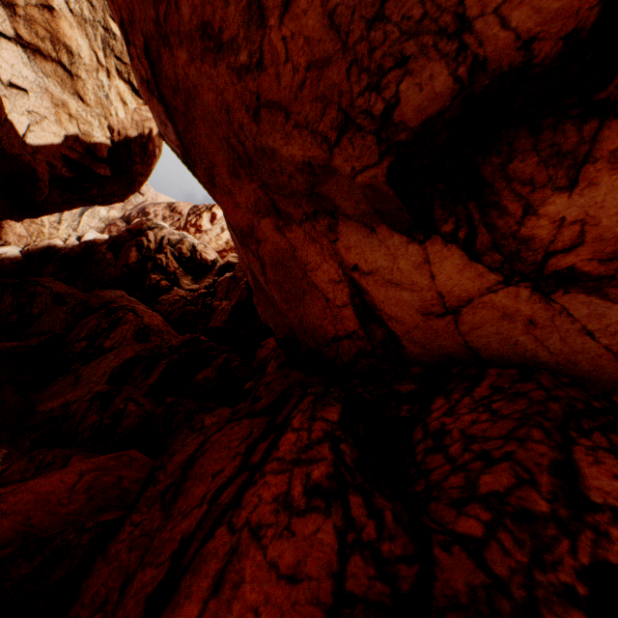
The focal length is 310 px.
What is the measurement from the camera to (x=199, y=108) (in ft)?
21.9

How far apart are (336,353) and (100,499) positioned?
8080 mm

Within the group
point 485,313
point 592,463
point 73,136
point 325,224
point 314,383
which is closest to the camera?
point 592,463

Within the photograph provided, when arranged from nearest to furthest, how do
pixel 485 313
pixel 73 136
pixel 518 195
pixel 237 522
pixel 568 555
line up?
pixel 568 555, pixel 237 522, pixel 518 195, pixel 485 313, pixel 73 136

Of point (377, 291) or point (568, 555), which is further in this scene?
point (377, 291)

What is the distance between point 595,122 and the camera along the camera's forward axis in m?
3.73

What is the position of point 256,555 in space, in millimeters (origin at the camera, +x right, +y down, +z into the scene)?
(-592, 2774, 3475)

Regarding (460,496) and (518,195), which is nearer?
(460,496)

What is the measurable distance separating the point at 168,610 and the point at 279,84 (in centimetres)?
778

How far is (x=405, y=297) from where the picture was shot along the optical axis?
677cm

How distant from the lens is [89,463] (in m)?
10.2

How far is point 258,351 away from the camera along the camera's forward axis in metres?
21.6

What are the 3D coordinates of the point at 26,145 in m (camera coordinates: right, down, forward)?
(-15.10, -8.75, 16.52)

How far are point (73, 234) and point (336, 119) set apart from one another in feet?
153

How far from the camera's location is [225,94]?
6.02m

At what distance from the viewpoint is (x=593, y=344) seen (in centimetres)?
495

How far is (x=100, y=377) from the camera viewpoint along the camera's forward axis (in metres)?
19.6

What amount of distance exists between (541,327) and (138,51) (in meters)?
9.87

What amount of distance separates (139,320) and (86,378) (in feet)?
16.7

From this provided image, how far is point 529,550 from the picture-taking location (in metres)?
2.64

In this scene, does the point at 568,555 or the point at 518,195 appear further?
the point at 518,195

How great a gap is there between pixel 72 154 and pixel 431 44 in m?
23.7

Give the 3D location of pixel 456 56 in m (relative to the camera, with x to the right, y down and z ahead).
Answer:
(1.81, -3.11, 3.80)
